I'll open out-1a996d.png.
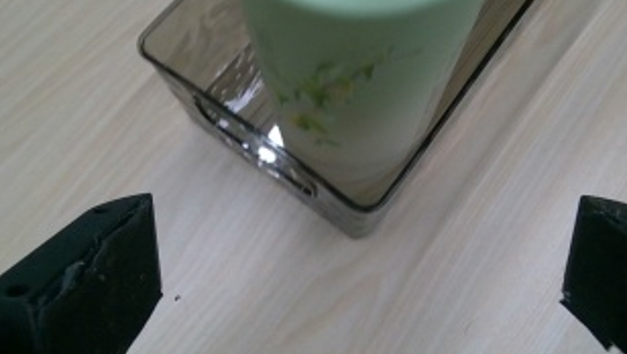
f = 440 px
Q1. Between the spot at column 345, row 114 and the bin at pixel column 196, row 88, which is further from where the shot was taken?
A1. The bin at pixel column 196, row 88.

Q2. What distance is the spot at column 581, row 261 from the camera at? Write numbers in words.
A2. Eighty-seven millimetres.

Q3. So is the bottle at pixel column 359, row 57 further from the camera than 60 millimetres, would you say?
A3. Yes.

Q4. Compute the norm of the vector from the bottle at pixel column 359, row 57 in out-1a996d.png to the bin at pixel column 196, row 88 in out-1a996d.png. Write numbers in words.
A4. One hundred thirty-two millimetres.

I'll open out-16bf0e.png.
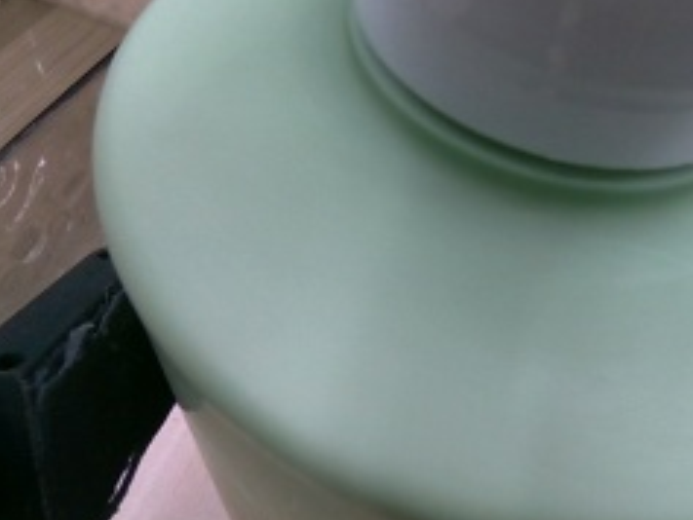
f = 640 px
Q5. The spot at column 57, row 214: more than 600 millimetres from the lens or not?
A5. No.

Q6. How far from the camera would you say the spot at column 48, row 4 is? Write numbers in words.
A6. Three hundred forty-seven millimetres.

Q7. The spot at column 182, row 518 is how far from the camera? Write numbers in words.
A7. Two hundred eleven millimetres.

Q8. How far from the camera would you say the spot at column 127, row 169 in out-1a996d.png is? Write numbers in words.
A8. Two hundred ninety-nine millimetres.

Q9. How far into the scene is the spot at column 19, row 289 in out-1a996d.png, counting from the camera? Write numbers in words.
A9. Sixty-one millimetres.

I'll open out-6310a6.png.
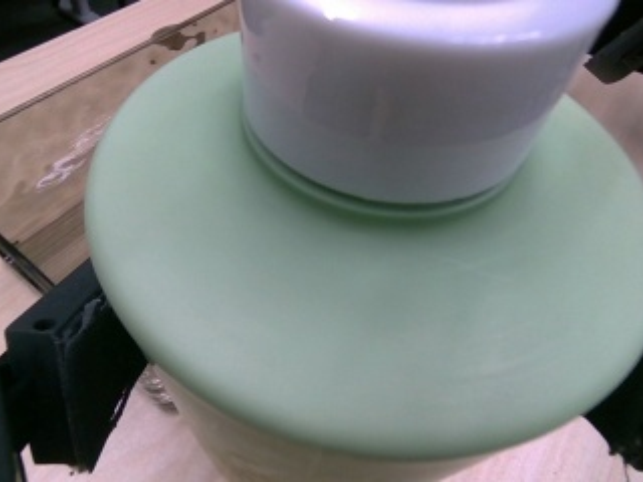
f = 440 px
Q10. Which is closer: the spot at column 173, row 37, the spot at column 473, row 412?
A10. The spot at column 473, row 412.

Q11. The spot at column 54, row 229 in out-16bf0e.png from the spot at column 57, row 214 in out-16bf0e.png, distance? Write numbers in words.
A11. Eight millimetres.

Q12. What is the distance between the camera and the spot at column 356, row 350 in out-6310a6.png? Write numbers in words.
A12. Forty-seven millimetres.

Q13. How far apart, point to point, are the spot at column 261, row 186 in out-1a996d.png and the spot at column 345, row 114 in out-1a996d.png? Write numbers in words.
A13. One hundred forty-eight millimetres.

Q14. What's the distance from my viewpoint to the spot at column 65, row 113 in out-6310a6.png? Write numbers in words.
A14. Two hundred forty millimetres.

